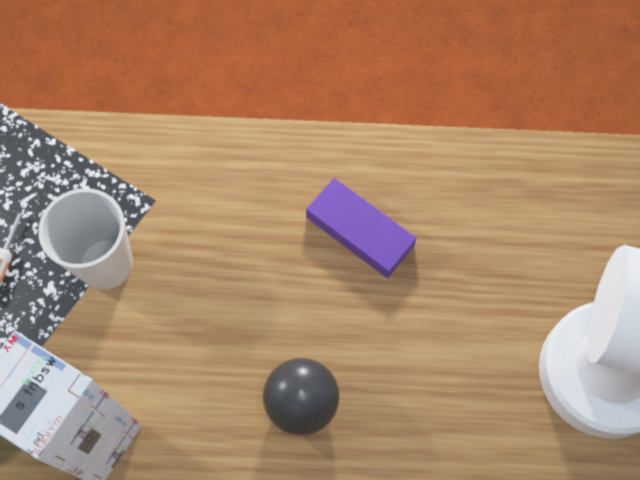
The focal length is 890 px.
In this image, the depth of the cup at [87, 237] is roughly 84.3 centimetres.
In camera coordinates, the ball at [301, 396] has a depth of 74.3 centimetres.
Going straight from the box at [60, 412] to the ball at [301, 396] covers 20.8 centimetres.
The cup at [87, 237] and point [565, 98] are 138.6 centimetres apart.
The camera's distance to the block at [360, 227] comes out to 84.4 centimetres.
The box at [60, 412] sits 61.5 centimetres from the camera.
